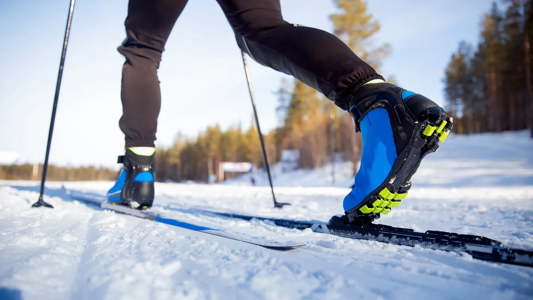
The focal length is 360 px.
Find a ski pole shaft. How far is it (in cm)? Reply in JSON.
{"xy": [260, 134], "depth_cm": 141.4}
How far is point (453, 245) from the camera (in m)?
0.560
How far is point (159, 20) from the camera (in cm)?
100.8
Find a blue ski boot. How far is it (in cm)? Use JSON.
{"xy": [391, 146], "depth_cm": 65.3}
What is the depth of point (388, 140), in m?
0.657
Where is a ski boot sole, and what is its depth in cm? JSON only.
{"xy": [403, 170], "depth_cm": 64.9}
